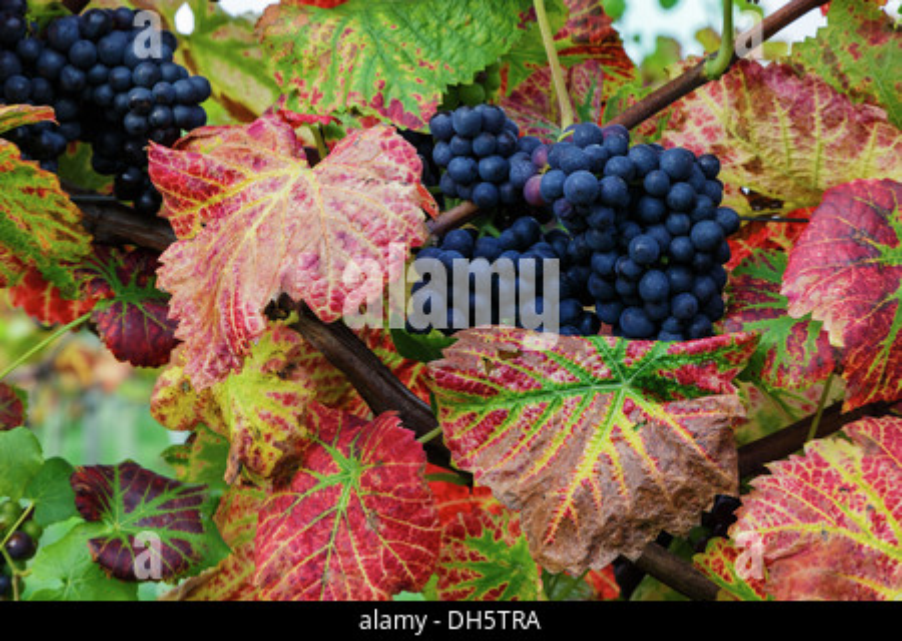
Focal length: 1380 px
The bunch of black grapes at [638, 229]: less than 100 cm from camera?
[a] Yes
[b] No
[a] Yes

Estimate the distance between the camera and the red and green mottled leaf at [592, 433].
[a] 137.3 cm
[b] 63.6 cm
[b] 63.6 cm

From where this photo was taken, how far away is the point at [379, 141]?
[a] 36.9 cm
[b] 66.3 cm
[b] 66.3 cm

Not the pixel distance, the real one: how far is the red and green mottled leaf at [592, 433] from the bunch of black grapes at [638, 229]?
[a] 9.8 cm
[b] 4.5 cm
[a] 9.8 cm

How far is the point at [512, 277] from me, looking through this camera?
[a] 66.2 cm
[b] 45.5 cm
[a] 66.2 cm

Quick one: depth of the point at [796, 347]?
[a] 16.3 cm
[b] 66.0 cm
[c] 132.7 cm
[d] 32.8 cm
[b] 66.0 cm

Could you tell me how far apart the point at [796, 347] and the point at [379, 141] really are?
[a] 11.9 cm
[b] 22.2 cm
[b] 22.2 cm

